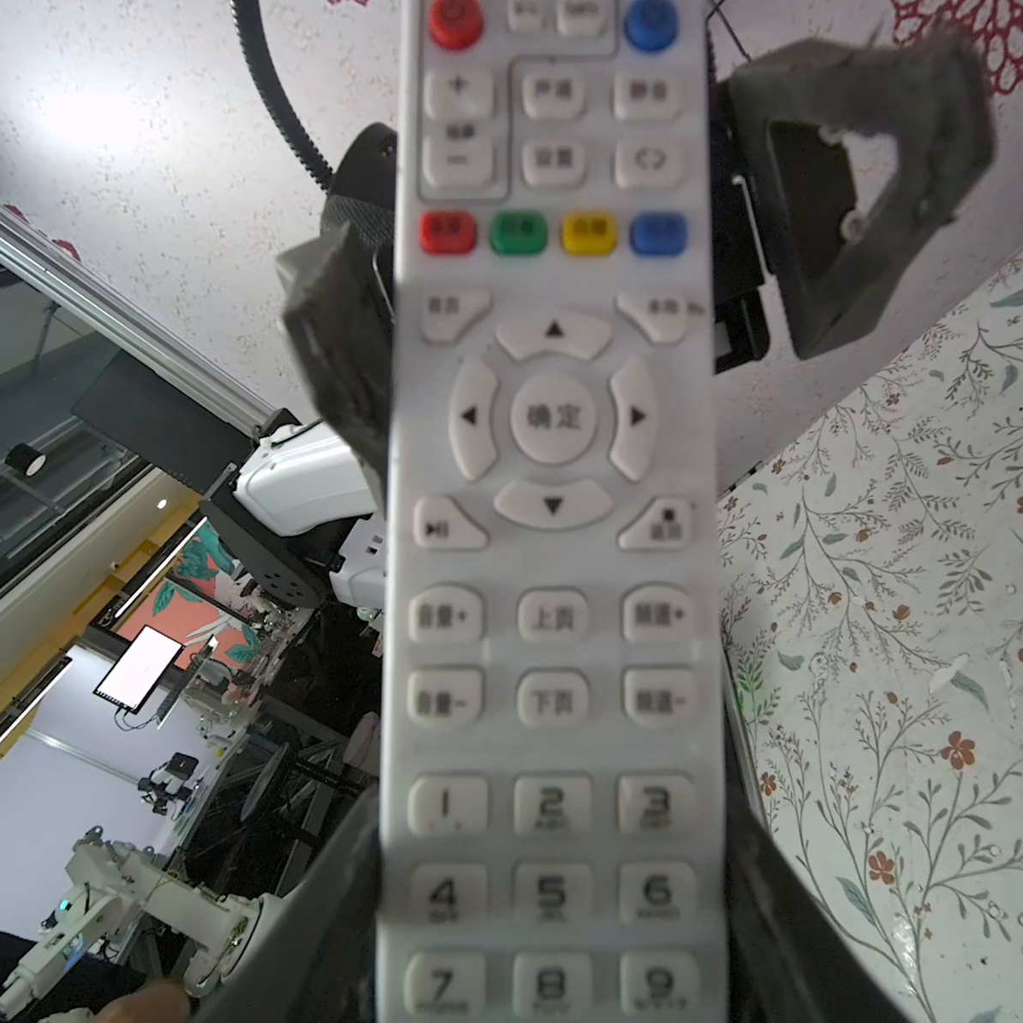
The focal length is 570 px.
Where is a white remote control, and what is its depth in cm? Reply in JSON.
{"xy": [552, 786], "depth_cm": 7.6}
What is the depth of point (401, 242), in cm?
8.4
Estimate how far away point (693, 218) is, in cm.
8.5
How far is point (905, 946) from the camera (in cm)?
29.9
